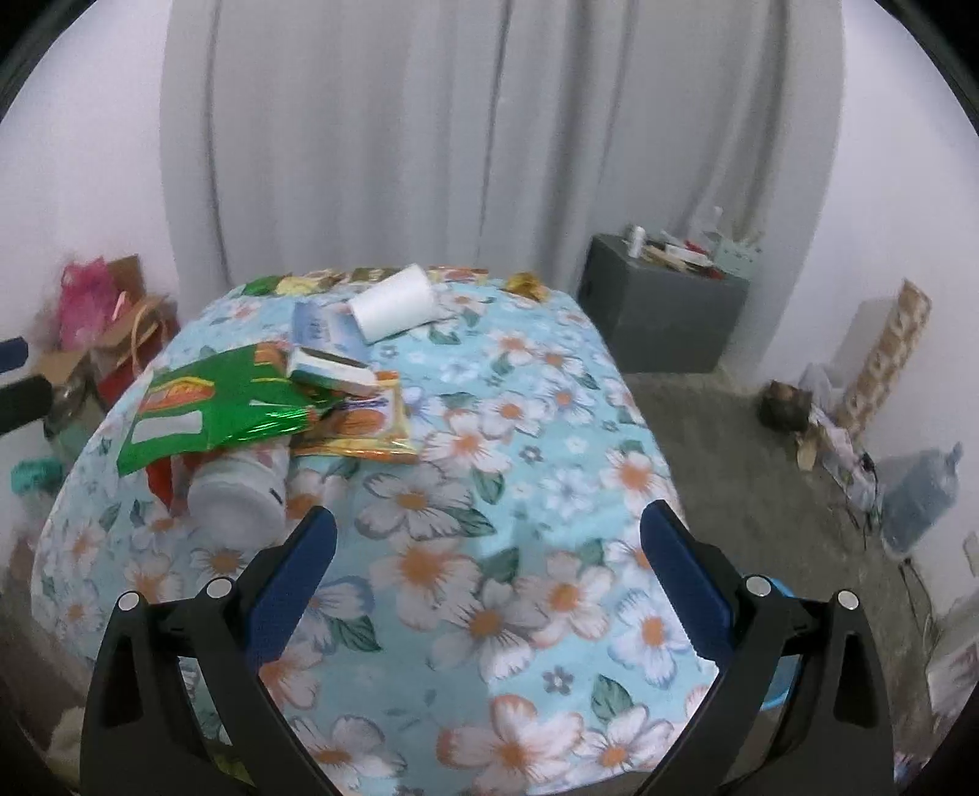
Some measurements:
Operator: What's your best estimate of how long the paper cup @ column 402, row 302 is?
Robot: 8.5 cm
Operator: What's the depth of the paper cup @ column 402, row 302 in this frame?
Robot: 37.7 cm
